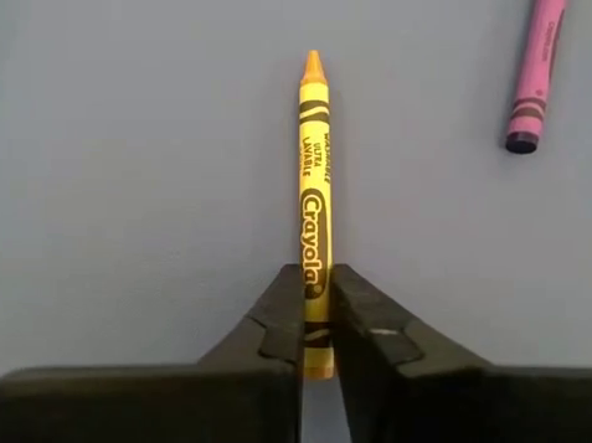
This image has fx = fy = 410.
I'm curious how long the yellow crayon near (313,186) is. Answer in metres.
About 0.09 m.
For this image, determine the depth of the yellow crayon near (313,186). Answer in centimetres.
11 cm from the camera.
